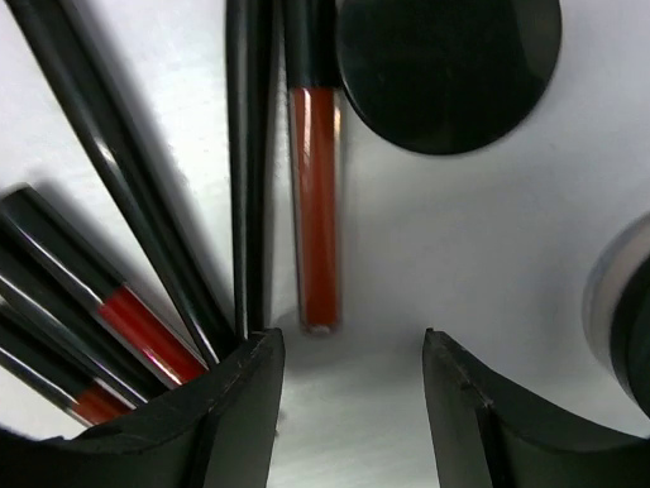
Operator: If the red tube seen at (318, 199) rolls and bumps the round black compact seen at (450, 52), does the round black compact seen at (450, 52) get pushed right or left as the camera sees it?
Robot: Right
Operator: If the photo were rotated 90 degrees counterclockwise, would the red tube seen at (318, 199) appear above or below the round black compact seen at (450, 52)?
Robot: Below
